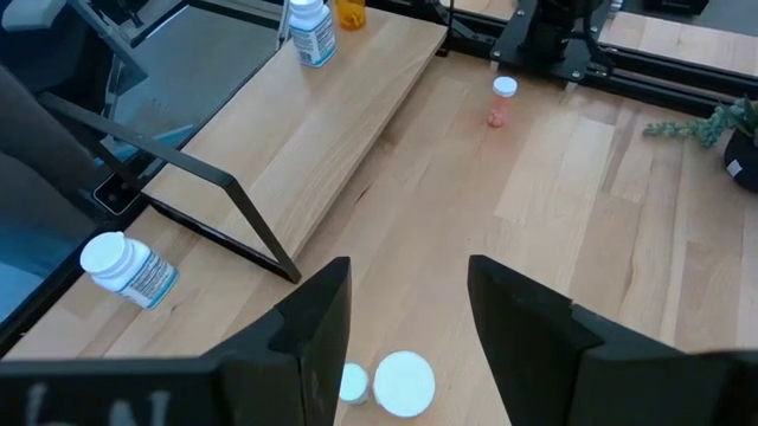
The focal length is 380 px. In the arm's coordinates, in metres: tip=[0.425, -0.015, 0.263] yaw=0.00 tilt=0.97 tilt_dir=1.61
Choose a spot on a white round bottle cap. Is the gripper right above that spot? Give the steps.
White round bottle cap: pixel (404, 378)
Where the gripper would land: (406, 396)
Offset right in the picture ≈ -0.001 m
Offset up in the picture ≈ 0.012 m
Picture right, in the arm's axes = (cos(yaw), sin(yaw)) = (cos(0.00), sin(0.00)) = (1.000, 0.000)
Picture up, in the arm's axes = (-sin(yaw), cos(yaw)) = (0.000, 1.000)
Move = offset right × picture right + offset up × picture up = -0.001 × (1.000, 0.000) + 0.012 × (0.000, 1.000) = (-0.001, 0.012) m
Target = tip + move = (0.425, -0.015) + (-0.001, 0.012) = (0.424, -0.003) m
Distance to move = √((-0.001)² + 0.012²) = 0.012 m
Lined up (within 0.02 m)? 0.012 < 0.02, so yes
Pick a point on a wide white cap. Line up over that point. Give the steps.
Wide white cap: pixel (101, 255)
Where the gripper would land: (406, 396)
Offset right in the picture ≈ -0.266 m
Offset up in the picture ≈ 0.112 m
Picture right, in the arm's axes = (cos(yaw), sin(yaw)) = (cos(0.00), sin(0.00)) = (1.000, 0.000)
Picture up, in the arm's axes = (-sin(yaw), cos(yaw)) = (0.000, 1.000)
Move = offset right × picture right + offset up × picture up = -0.266 × (1.000, 0.000) + 0.112 × (0.000, 1.000) = (-0.266, 0.112) m
Target = tip + move = (0.425, -0.015) + (-0.266, 0.112) = (0.159, 0.097) m
Distance to move = √((-0.266)² + 0.112²) = 0.289 m
Lined up already (within 0.02 m)? 0.289 ≥ 0.02, so no
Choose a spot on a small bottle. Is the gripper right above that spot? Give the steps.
Small bottle: pixel (130, 271)
Where the gripper would land: (406, 396)
Offset right in the picture ≈ -0.249 m
Offset up in the picture ≈ 0.106 m
Picture right, in the arm's axes = (cos(yaw), sin(yaw)) = (cos(0.00), sin(0.00)) = (1.000, 0.000)
Picture up, in the arm's axes = (-sin(yaw), cos(yaw)) = (0.000, 1.000)
Move = offset right × picture right + offset up × picture up = -0.249 × (1.000, 0.000) + 0.106 × (0.000, 1.000) = (-0.249, 0.106) m
Target = tip + move = (0.425, -0.015) + (-0.249, 0.106) = (0.176, 0.091) m
Distance to move = √((-0.249)² + 0.106²) = 0.271 m
Lined up (within 0.02 m)? 0.271 ≥ 0.02, so no
